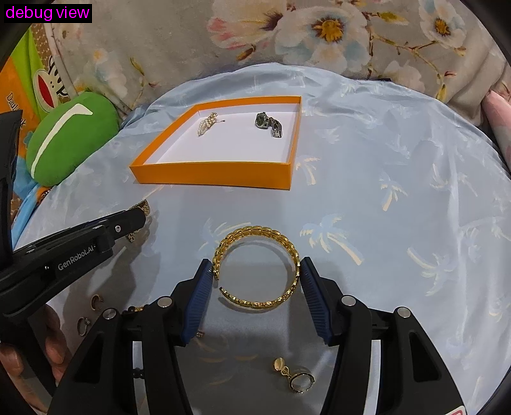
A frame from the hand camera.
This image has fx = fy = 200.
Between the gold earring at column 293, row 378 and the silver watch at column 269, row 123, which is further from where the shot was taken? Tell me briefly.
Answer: The silver watch, by depth.
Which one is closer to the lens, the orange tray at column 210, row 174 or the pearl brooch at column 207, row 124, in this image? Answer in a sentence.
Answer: That would be the orange tray.
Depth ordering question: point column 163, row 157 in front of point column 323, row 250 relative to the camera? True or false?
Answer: False
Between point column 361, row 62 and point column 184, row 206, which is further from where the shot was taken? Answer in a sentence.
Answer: Point column 361, row 62 is further.
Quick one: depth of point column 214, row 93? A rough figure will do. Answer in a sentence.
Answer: Point column 214, row 93 sits about 0.36 m away.
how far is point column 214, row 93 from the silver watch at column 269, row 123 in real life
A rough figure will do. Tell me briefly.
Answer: Just about 0.19 m.
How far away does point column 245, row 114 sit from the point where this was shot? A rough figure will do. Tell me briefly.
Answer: Maybe 0.33 m.
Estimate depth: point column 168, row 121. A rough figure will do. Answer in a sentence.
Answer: I'd estimate 0.37 m.
